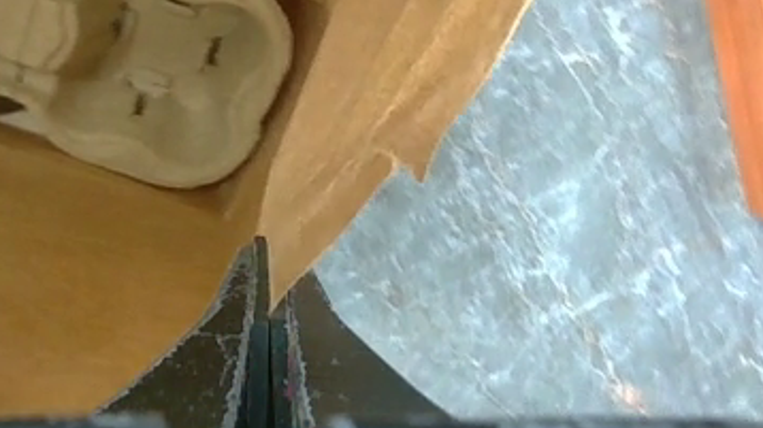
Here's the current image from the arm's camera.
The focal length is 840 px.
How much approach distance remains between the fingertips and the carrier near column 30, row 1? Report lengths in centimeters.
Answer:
~19.9 centimeters
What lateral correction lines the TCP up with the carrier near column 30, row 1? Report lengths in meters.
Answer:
left by 0.105 meters
